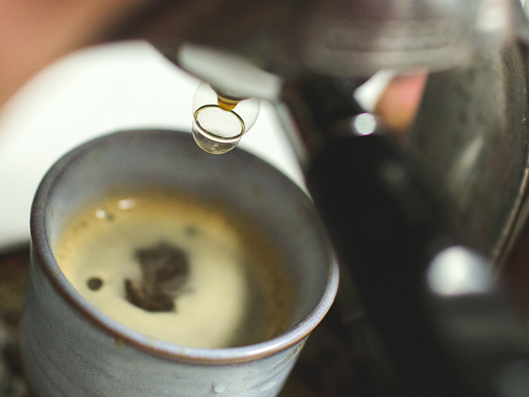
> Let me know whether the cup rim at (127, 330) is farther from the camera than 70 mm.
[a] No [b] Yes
b
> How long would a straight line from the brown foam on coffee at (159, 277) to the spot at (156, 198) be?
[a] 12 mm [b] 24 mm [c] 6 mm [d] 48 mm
b
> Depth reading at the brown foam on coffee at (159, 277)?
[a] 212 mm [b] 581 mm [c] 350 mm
a
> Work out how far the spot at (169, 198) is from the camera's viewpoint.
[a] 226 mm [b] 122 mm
a
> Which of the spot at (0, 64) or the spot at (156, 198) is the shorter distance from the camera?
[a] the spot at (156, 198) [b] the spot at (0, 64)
b
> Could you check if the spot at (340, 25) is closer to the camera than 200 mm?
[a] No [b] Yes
b
